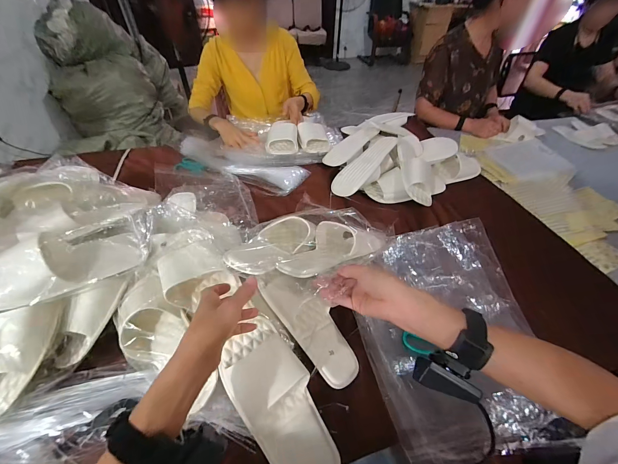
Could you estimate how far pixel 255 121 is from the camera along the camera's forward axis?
1094mm

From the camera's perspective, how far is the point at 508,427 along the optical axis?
41.1cm

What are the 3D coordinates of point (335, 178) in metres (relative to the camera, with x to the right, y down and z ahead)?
(0.078, -0.157, 0.816)

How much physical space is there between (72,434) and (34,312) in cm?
18.2

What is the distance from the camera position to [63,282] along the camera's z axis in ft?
1.38

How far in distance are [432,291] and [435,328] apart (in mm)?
259

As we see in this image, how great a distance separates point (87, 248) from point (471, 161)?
1.04 meters

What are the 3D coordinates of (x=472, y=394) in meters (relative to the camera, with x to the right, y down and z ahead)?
(0.185, 0.184, 0.314)

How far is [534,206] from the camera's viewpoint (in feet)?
3.18

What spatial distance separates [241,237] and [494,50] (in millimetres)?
1732

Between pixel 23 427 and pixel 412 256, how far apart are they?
0.69 m

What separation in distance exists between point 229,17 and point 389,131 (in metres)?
0.77

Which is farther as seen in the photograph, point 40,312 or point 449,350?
point 40,312

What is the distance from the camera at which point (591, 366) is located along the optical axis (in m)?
0.27

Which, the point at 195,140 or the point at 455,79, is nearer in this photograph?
the point at 195,140

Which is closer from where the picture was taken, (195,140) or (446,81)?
(195,140)

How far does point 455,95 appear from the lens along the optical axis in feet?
4.63

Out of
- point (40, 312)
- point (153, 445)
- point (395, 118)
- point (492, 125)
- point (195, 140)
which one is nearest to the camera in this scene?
point (153, 445)

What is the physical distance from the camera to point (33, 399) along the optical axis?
1.357ft

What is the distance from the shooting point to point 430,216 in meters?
0.75

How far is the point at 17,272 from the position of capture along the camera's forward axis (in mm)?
394

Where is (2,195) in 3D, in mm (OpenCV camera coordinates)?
(-617, -74, 557)

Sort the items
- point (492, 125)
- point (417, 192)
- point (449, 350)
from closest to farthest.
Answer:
point (449, 350)
point (417, 192)
point (492, 125)
